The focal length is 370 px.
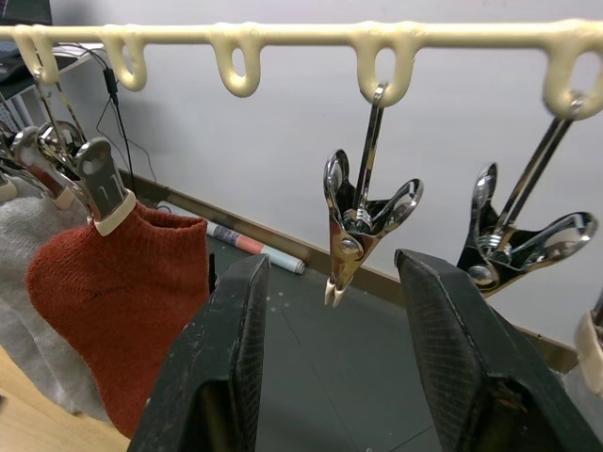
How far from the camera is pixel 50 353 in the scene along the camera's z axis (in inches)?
8.49

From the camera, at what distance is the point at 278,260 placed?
4.175 feet

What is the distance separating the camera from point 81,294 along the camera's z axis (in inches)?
6.93

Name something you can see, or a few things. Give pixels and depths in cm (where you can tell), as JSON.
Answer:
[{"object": "clipped rust red sock", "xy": [122, 282], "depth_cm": 19.2}, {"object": "metal clip", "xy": [353, 226]}]

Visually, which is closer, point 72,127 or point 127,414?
point 72,127

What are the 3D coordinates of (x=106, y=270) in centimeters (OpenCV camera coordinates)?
(-9.7, 2.4, 18.2)

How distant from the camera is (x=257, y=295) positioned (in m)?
0.082

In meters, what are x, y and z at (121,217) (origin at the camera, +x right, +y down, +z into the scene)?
(-0.085, -0.002, 0.172)

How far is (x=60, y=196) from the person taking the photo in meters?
0.169

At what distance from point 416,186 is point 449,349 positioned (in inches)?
3.96

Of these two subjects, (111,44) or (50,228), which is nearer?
(111,44)

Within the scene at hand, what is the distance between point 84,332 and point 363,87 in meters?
0.180

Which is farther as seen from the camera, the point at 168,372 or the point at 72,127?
the point at 72,127

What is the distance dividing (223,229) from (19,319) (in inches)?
44.47

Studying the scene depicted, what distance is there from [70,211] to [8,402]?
0.657ft

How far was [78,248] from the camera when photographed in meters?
0.169

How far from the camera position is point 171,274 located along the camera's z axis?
0.211 meters

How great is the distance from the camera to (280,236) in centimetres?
127.8
